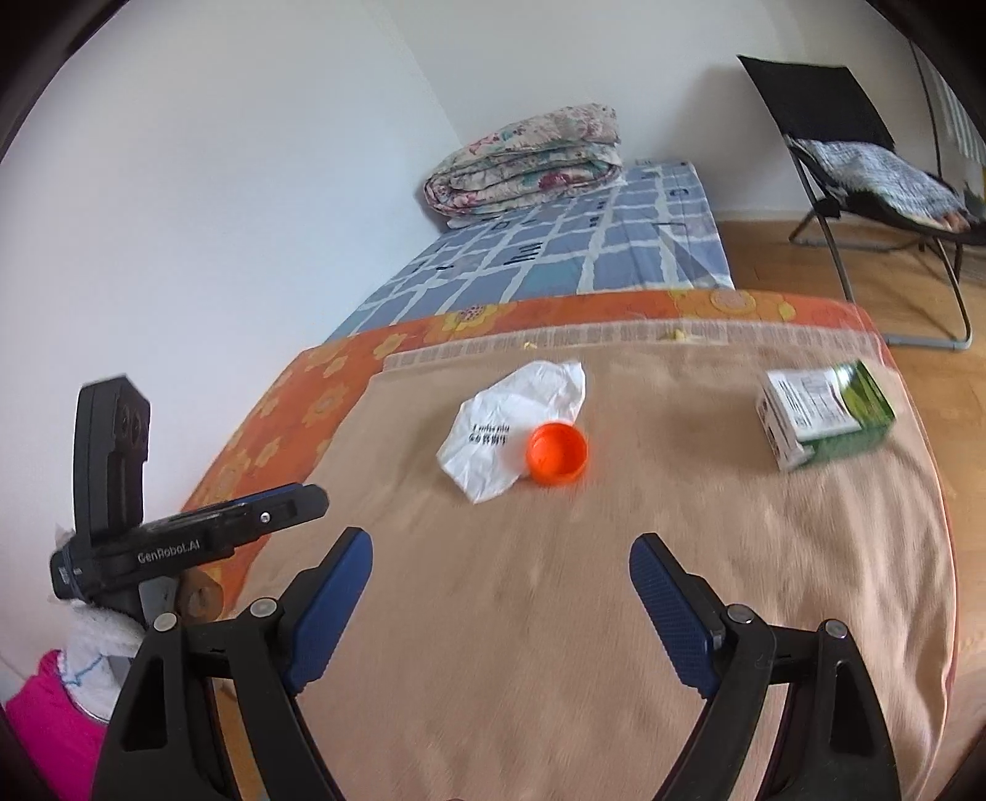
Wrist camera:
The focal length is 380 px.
1. Would a gripper starting at the right edge of the image have more or less risk of hitting the green-and-white carton at (823, 404) than one at the left edge?
More.
2. Laying a cloth over one half of the frame, right or left, which half leaves the part of the green-and-white carton at (823, 404) covered?
Right.
